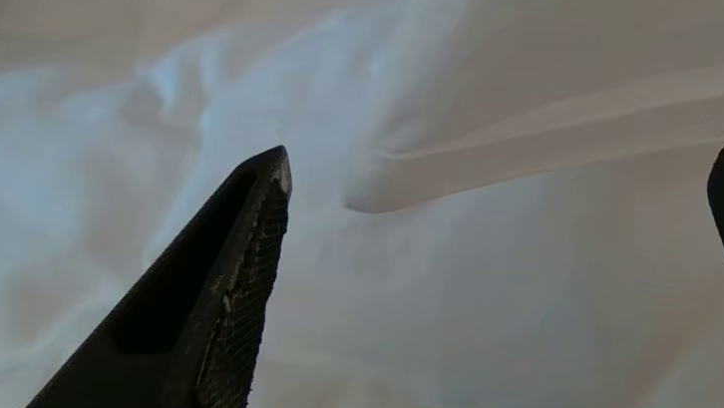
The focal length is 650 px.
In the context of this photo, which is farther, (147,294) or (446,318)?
(446,318)

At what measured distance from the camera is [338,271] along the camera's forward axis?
173 mm

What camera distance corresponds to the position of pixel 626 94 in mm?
136

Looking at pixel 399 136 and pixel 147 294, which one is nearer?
pixel 147 294

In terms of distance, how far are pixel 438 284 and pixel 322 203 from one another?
0.140 feet

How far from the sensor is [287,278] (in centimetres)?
17.6

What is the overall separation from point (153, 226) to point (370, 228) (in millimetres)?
64

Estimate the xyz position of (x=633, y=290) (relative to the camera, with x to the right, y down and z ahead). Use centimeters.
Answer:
(6.6, 2.1, 15.3)

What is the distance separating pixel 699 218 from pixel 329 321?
0.10 m

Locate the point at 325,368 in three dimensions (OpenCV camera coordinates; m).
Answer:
(-0.008, 0.040, 0.159)

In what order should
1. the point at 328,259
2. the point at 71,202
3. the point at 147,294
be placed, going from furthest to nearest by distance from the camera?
the point at 71,202 > the point at 328,259 > the point at 147,294

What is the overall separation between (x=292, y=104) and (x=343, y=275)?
0.06m

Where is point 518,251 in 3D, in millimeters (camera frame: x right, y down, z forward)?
(40, 12, 164)

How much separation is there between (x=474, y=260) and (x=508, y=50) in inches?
2.40

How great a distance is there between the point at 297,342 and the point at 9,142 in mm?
125

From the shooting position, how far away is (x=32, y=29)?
0.824 feet

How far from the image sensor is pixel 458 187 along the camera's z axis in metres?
0.15

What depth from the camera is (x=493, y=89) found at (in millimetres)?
131

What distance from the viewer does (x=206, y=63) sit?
0.742ft

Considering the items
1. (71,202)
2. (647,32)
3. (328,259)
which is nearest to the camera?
(647,32)

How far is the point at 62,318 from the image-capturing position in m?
0.18

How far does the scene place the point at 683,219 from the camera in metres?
0.16

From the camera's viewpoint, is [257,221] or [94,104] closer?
[257,221]
